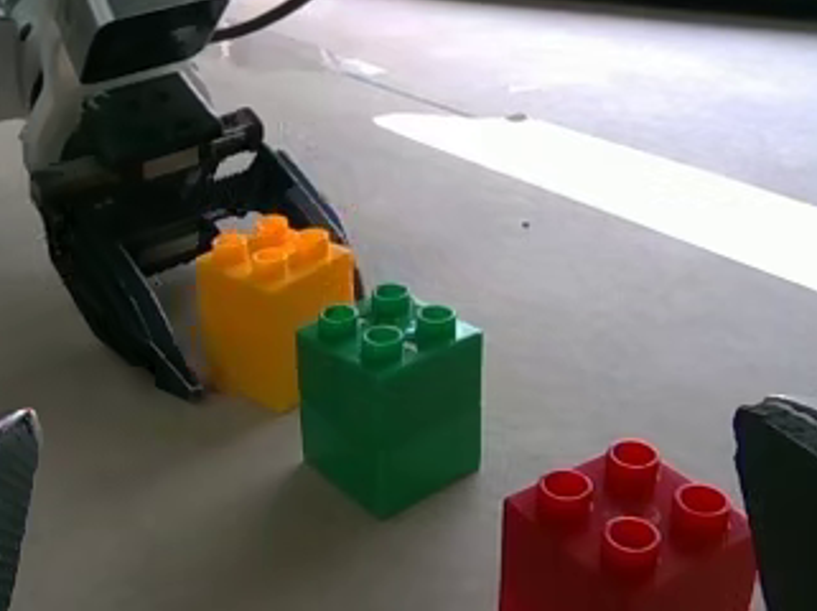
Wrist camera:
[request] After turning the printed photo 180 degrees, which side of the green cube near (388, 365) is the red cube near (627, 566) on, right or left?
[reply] left
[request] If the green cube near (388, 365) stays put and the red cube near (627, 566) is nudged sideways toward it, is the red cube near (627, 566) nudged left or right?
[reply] left
